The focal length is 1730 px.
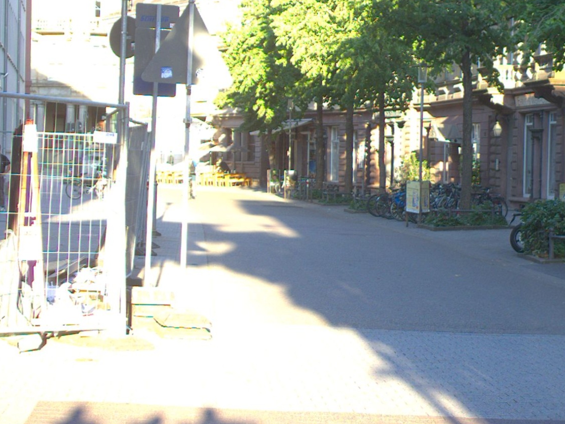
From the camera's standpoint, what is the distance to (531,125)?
6121cm

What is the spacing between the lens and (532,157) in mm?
61211

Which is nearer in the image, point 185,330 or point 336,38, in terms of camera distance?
point 185,330

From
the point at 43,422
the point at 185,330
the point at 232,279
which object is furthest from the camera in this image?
the point at 232,279

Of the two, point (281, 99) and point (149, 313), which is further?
point (281, 99)

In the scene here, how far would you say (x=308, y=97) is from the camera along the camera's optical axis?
254 feet

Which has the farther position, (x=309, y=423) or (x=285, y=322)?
(x=285, y=322)

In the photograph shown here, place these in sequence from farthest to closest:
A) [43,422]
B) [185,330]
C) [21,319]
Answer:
[185,330] → [21,319] → [43,422]

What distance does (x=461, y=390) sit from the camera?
12.7 meters

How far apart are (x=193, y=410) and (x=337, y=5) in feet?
162

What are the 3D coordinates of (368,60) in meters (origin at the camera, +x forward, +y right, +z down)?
(57.26, 2.86, -4.98)

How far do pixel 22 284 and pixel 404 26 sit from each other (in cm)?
3348

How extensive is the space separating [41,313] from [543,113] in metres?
48.4

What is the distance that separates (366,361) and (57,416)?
4375 millimetres

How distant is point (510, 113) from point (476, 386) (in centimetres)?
5185

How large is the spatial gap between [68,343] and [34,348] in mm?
730

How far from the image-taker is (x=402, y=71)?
189ft

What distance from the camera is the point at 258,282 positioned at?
22994 mm

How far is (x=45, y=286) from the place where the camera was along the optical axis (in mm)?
15356

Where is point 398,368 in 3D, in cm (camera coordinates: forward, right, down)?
(1412, 94, 127)

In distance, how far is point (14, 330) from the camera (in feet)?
44.8

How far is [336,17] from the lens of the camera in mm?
59601

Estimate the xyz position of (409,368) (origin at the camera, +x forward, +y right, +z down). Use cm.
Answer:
(1414, 104, 127)
